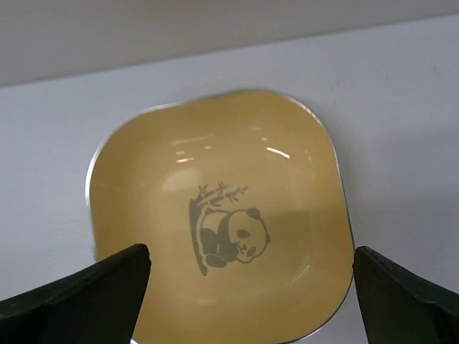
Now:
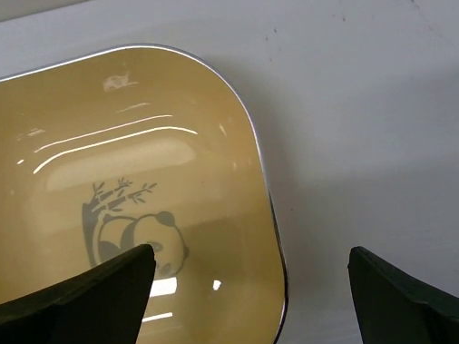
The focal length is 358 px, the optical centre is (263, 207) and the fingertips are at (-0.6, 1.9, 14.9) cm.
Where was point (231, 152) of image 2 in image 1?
[312, 167]
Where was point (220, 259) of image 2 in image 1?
[294, 244]
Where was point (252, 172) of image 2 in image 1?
[329, 182]
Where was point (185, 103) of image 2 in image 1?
[279, 130]
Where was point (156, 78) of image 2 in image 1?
[263, 112]
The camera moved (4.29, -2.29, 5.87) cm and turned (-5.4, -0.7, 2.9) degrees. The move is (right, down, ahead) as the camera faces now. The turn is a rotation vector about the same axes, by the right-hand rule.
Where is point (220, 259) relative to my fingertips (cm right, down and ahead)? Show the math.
Same point in image 1: (294, 244)
Lens distortion: small
Without the rotation = (294, 244) rotated by (5.4, 0.7, -2.9) degrees = (299, 208)
Parallax in x = 299 - 220 = 79 px
Pixels from centre = 299 - 263 = 36 px
Depth = (focal length * move right - pixels from centre * move ahead) / parallax = (358 * 4.29 - 36 * 5.87) / 79 = (1535.82 - 211.32) / 79 = 1324.5 / 79 = 16.8 cm
Right of the camera = (x - centre x) * depth / focal length = (220 - 263) * 16.8 / 358 = -2.0 cm
Down from the camera = (y - centre y) * depth / focal length = (259 - 207) * 16.8 / 358 = 2.4 cm
From the fingertips = (right, down, depth) - fingertips = (-2.0, 2.4, 16.8) - (-0.6, 1.9, 14.9) = (-1.4, 0.5, 1.9) cm
If I closed now, would that point be between the fingertips? maybe
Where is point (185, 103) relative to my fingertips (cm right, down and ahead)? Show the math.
Same point in image 1: (279, 130)
Lens distortion: small
Without the rotation = (279, 130) rotated by (5.4, 0.7, -2.9) degrees = (279, 93)
Parallax in x = 279 - 185 = 94 px
Pixels from centre = 279 - 263 = 16 px
Depth = (focal length * move right - pixels from centre * move ahead) / parallax = (358 * 4.29 - 16 * 5.87) / 94 = (1535.82 - 93.92) / 94 = 1441.9 / 94 = 15.3 cm
Right of the camera = (x - centre x) * depth / focal length = (185 - 263) * 15.3 / 358 = -3.3 cm
Down from the camera = (y - centre y) * depth / focal length = (103 - 207) * 15.3 / 358 = -4.4 cm
From the fingertips = (right, down, depth) - fingertips = (-3.3, -4.4, 15.3) - (-0.6, 1.9, 14.9) = (-2.7, -6.3, 0.4) cm
If I closed now, would that point be between the fingertips? no
